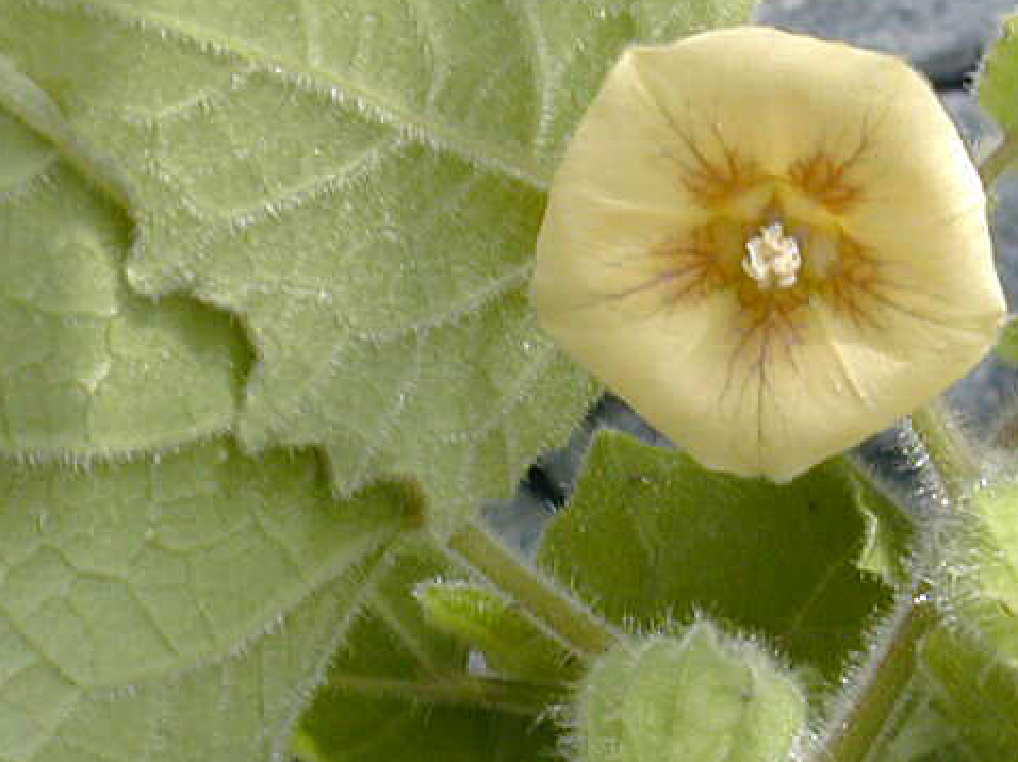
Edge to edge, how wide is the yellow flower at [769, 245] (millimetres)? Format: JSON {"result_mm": 25}
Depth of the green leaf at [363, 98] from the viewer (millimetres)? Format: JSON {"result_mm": 163}
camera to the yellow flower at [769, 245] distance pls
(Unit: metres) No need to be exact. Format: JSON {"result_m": 0.18}
